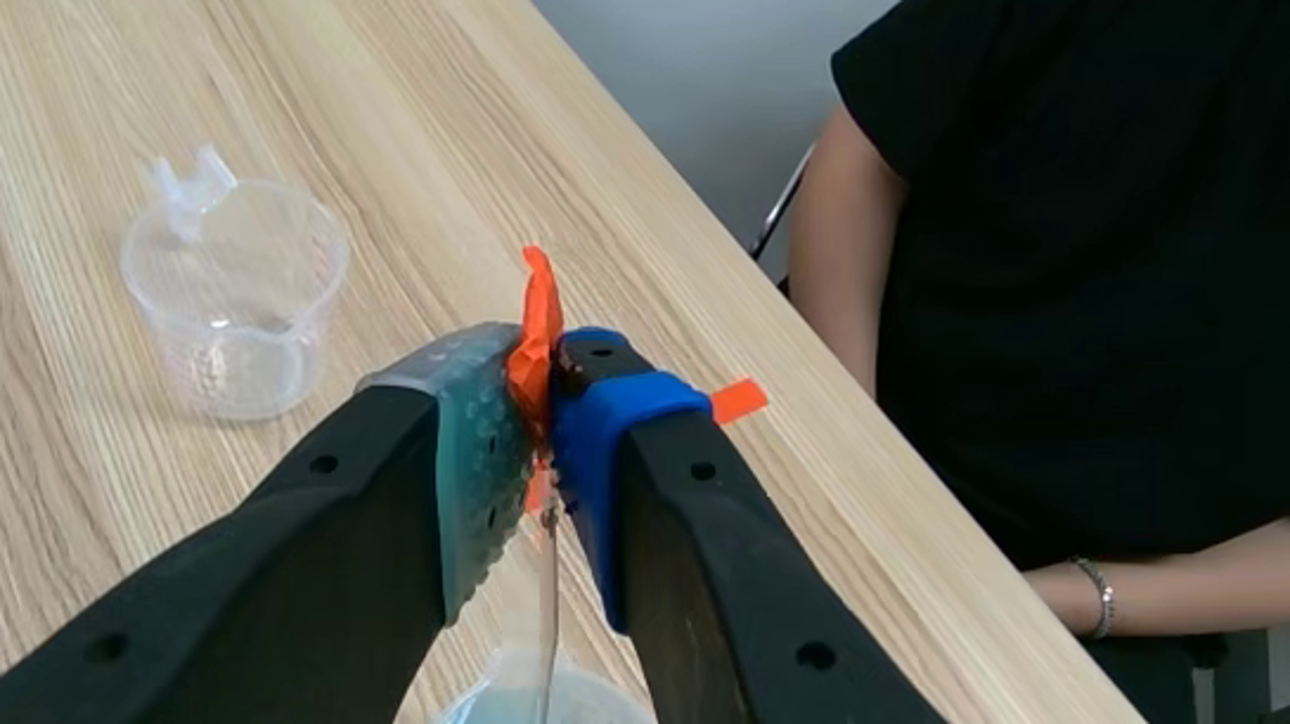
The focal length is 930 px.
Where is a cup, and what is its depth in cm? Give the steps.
Position in the image: (233, 263)
Edge pixels: (182, 400), (274, 182)
Apparent size = √((274 - 182)² + (400 - 182)²) = 237 px
True size ≈ 11.1 cm
Distance from the camera = focal length · true size / apparent size = 930 · 11.1 / 237 = 43.6 cm
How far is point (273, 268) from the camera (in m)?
0.47
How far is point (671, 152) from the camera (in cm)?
104.5
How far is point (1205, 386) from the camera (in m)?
0.60
